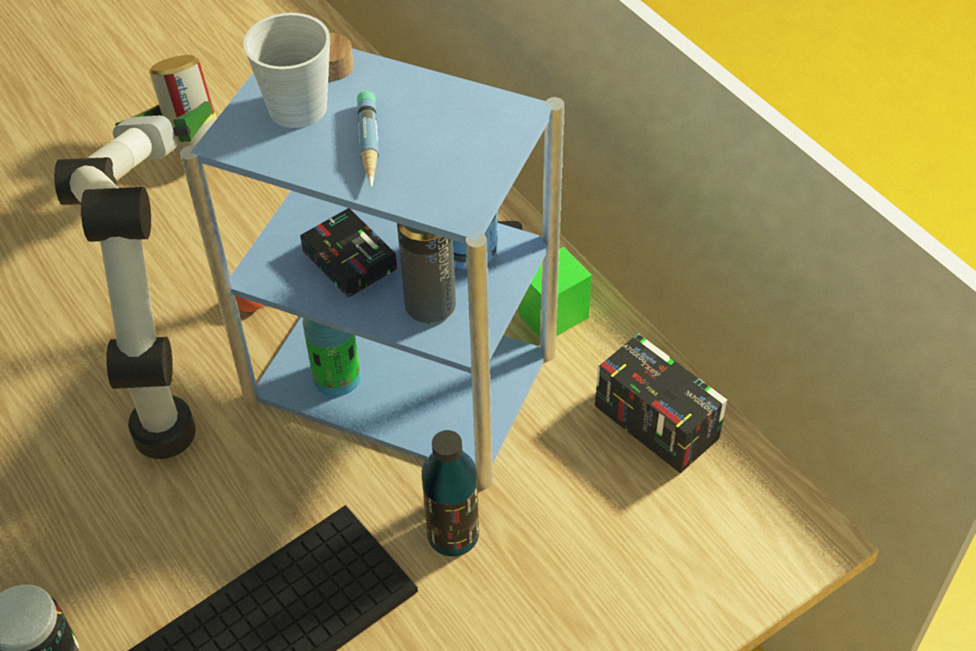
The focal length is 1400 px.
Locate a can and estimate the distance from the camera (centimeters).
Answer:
[427,274], 136.8 centimeters

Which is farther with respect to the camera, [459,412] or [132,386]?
[459,412]

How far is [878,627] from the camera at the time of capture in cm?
192.1

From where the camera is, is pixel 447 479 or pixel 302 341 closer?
pixel 447 479

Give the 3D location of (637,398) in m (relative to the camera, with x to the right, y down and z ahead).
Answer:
(0.163, 0.080, 1.529)

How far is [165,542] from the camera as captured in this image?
4.954 ft

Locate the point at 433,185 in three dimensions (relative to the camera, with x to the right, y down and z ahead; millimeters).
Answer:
(-50, -129, 1286)

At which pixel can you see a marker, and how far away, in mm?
(367, 133), 1306 mm

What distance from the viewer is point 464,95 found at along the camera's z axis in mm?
1362

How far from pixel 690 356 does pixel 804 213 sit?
44.1cm

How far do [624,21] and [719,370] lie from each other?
0.516 metres

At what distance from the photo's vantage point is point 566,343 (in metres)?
1.673

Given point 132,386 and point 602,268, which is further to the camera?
point 602,268

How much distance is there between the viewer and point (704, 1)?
331.7cm

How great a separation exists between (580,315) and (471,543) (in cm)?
33.6

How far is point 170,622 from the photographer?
1436mm

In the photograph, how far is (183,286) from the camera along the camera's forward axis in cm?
173.9

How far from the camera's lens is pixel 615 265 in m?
2.075

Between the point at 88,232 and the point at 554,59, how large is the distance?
779 mm
